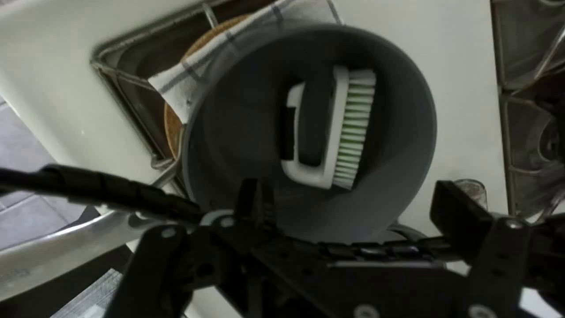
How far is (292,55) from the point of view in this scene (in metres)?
0.277

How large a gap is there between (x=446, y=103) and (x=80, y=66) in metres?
0.375

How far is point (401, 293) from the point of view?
0.284 feet

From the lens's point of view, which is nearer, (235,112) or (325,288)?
(325,288)

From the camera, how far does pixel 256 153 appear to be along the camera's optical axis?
1.035 ft

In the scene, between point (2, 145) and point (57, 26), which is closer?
point (57, 26)

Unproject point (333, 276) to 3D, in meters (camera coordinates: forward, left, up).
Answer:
(0.083, -0.013, -0.030)

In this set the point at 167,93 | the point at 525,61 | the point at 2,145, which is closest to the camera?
the point at 167,93

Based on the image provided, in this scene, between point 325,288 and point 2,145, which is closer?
point 325,288

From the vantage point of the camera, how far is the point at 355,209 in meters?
0.318

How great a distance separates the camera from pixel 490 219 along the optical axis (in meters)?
0.124

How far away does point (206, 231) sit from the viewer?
0.120 meters

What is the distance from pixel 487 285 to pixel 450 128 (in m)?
0.354

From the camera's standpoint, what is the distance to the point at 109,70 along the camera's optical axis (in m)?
0.282

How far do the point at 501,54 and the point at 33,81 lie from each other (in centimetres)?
47.1

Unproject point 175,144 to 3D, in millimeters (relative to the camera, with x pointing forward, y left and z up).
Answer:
(299, 101, 15)

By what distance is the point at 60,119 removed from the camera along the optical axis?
285 mm

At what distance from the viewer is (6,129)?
2.721ft

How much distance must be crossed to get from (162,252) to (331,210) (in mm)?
243

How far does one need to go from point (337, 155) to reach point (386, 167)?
0.047 meters

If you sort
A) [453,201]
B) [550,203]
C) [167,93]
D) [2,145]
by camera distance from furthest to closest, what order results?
1. [2,145]
2. [550,203]
3. [167,93]
4. [453,201]

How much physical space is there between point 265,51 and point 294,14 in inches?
1.44

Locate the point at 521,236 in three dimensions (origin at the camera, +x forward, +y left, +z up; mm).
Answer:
(108, -79, -25)
